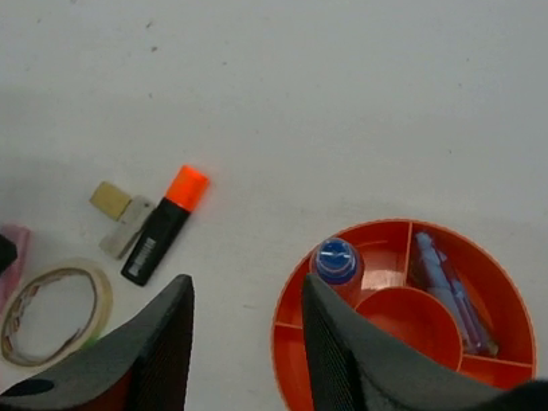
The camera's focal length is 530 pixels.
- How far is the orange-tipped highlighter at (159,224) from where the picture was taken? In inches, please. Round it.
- 17 in
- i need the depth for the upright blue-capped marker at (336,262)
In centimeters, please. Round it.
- 28 cm
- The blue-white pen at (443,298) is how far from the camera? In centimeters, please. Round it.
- 31 cm
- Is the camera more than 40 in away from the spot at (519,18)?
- Nope
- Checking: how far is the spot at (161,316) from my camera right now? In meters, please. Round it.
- 0.11 m
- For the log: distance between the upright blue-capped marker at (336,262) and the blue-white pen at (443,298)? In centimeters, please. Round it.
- 8 cm
